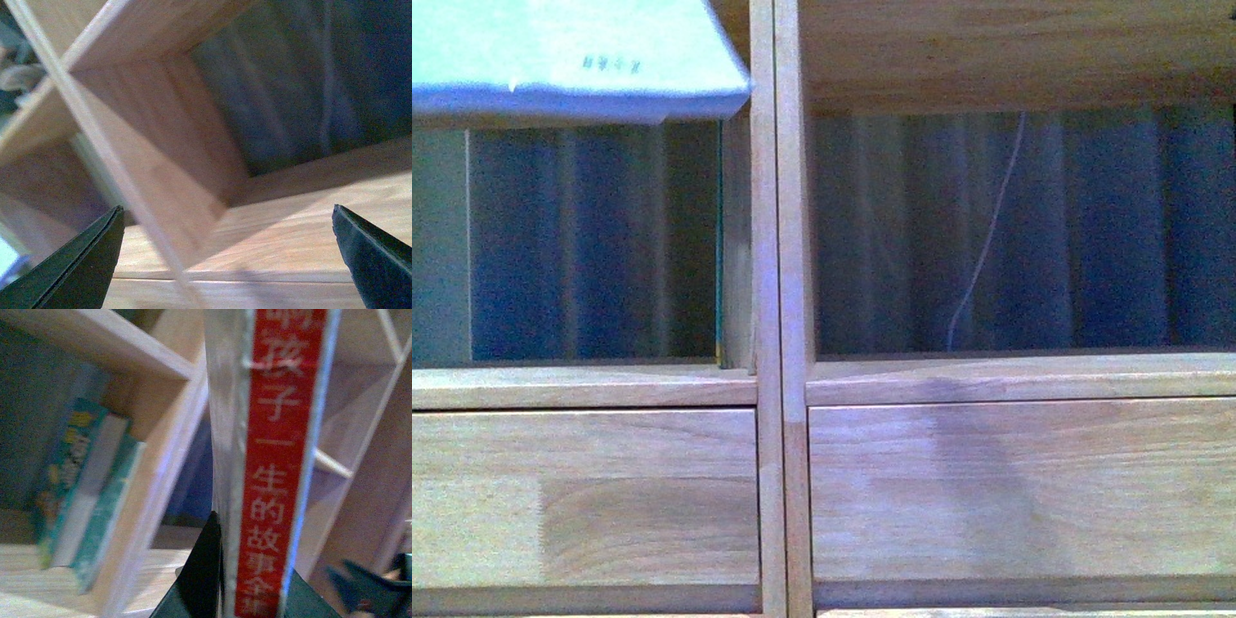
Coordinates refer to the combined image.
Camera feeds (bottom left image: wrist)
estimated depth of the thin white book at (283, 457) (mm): 51
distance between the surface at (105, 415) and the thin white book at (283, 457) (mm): 345
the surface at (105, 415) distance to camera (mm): 353
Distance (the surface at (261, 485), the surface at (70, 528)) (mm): 386
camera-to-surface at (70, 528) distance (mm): 368
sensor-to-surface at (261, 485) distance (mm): 55
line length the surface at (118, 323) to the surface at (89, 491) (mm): 226
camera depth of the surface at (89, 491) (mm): 367
